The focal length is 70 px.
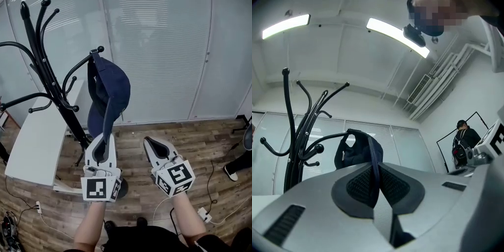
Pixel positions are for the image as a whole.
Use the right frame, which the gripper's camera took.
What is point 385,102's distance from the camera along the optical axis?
236.9 cm

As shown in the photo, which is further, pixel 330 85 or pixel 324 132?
pixel 330 85

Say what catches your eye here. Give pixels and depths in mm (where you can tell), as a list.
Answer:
- brim [374, 167]: 98 mm
- cap [357, 150]
- coat rack [295, 158]

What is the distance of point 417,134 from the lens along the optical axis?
2.103 metres

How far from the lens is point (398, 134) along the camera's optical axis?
5.865 feet

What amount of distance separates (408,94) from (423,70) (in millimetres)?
869

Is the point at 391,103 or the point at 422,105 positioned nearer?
the point at 422,105

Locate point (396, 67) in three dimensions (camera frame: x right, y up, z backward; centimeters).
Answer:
(48.2, 147.6, -155.3)

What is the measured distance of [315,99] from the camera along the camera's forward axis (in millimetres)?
1400

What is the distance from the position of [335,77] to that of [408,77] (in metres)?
1.950

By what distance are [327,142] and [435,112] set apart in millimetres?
2752

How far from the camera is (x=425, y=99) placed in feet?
5.787

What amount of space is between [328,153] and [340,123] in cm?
59.6

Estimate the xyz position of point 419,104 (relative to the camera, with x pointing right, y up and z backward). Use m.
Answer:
(1.209, 0.630, -1.991)

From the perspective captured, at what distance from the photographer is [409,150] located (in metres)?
1.655

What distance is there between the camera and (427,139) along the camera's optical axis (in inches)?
83.01

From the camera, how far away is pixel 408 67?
5.128 ft

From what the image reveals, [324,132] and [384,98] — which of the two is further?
[384,98]
